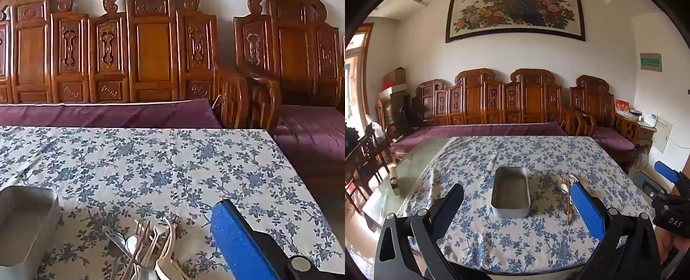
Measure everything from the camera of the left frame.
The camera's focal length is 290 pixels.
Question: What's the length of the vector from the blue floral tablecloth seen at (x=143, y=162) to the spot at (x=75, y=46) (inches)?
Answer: approx. 40.5 in

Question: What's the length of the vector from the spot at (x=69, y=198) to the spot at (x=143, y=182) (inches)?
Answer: approx. 6.8 in

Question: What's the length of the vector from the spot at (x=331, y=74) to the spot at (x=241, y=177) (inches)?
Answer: approx. 48.8 in

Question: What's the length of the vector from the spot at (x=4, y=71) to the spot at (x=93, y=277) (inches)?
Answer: approx. 59.6 in

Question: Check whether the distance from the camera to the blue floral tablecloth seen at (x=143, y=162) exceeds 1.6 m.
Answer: no

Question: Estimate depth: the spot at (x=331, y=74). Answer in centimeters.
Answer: approx. 150.3 cm

